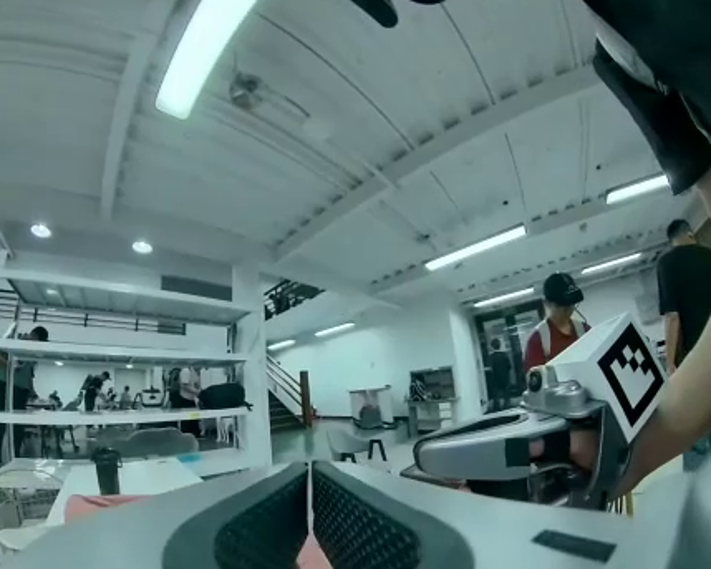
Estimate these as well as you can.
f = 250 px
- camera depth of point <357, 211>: 251cm
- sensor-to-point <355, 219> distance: 296cm
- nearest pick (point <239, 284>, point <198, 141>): point <198, 141>
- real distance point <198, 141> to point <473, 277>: 498cm
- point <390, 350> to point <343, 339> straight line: 112cm
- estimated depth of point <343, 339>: 559cm
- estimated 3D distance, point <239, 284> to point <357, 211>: 150cm
